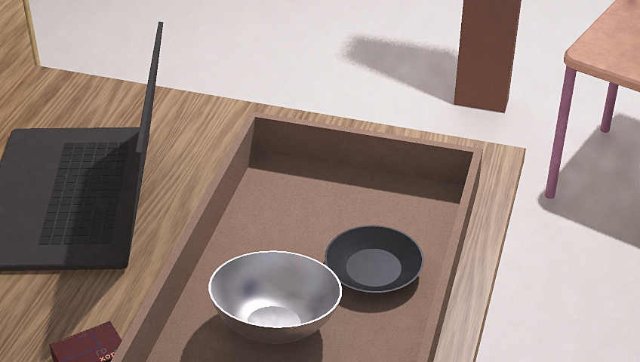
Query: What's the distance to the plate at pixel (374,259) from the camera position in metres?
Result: Roughly 1.71 m.
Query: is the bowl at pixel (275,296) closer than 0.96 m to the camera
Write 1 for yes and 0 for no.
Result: 0
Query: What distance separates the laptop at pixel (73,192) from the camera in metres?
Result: Roughly 1.82 m.
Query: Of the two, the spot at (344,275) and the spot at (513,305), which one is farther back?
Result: The spot at (513,305).
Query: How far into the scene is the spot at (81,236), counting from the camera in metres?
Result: Roughly 1.74 m.
